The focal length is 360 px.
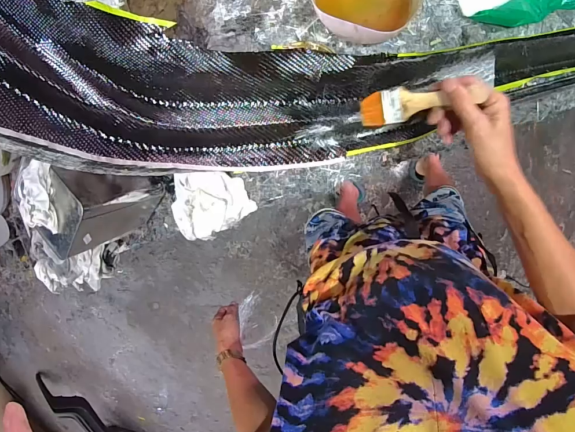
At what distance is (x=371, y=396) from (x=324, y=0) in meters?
0.593

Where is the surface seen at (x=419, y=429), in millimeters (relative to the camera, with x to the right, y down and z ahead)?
(86, 160, 213)

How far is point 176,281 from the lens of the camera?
1.625 metres

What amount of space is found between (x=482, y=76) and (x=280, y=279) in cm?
125.4

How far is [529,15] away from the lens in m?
0.412

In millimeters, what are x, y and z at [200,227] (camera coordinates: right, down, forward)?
(-165, 23, 663)

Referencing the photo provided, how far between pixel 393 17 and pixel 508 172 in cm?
34.5

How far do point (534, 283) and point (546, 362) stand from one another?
16.7cm

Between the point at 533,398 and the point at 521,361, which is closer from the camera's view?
the point at 533,398

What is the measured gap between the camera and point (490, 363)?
9.48 inches

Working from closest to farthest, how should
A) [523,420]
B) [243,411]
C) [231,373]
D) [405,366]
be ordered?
[523,420] < [405,366] < [243,411] < [231,373]

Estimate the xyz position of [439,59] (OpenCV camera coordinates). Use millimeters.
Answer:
(194, -204, 402)

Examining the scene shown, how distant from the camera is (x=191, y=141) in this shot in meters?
0.407

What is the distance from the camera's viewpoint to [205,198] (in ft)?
2.074

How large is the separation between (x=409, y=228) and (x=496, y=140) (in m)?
0.315

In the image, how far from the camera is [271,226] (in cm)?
146.7

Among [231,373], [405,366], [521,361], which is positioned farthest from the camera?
[231,373]

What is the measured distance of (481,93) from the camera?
32.1 cm

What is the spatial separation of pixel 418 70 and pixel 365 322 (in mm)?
328

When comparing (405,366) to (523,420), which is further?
(405,366)

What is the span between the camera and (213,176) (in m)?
0.621

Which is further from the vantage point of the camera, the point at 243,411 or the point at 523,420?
the point at 243,411

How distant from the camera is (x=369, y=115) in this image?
0.403 metres
